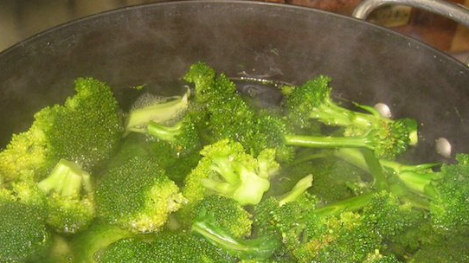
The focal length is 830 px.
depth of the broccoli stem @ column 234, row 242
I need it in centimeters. 40.6 cm
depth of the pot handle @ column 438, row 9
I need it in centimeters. 43.8 cm
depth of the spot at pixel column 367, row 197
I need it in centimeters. 43.3 cm
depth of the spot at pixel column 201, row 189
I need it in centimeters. 43.7 cm
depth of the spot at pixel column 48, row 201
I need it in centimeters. 42.7 cm
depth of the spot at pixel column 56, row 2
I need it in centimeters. 59.1 cm
